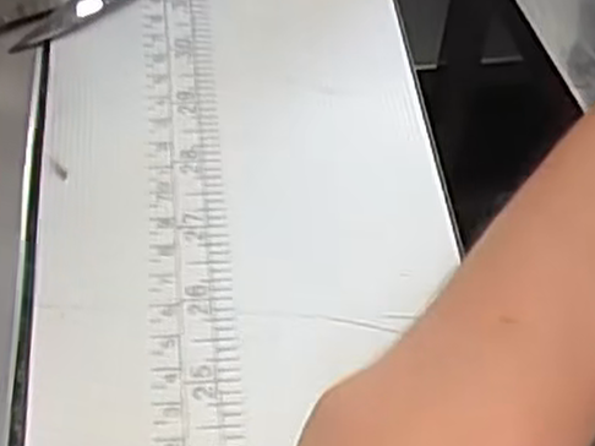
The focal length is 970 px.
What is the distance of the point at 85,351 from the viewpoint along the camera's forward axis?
250 mm

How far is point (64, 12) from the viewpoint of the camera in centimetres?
33.0

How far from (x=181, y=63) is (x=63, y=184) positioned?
0.063m

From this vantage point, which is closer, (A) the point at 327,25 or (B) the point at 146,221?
(B) the point at 146,221

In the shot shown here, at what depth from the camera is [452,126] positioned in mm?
1057

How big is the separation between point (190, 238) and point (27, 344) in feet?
0.178

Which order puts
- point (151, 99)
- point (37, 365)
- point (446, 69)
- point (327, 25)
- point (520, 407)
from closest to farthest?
1. point (520, 407)
2. point (37, 365)
3. point (151, 99)
4. point (327, 25)
5. point (446, 69)

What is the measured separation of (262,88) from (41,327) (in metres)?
0.113

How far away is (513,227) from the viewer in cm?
23.9

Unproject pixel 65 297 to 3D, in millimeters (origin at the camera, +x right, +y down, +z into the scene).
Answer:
(-63, 20, 259)

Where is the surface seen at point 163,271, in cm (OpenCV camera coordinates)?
(-3.7, 1.3, 26.8)

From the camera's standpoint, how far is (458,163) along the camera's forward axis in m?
1.053

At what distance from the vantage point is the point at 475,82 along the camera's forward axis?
104.0 centimetres

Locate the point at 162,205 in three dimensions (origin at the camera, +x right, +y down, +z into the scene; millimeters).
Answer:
(-40, -5, 283)

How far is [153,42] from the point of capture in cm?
32.7

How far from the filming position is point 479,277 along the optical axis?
0.224 meters

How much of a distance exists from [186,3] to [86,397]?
0.157 meters

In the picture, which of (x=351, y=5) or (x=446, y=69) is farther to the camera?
(x=446, y=69)

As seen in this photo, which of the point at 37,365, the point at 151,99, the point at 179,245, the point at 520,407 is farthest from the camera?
the point at 151,99

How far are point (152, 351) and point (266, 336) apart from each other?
1.19 inches

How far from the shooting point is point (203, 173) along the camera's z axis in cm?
29.1

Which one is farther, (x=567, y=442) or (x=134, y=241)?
(x=134, y=241)
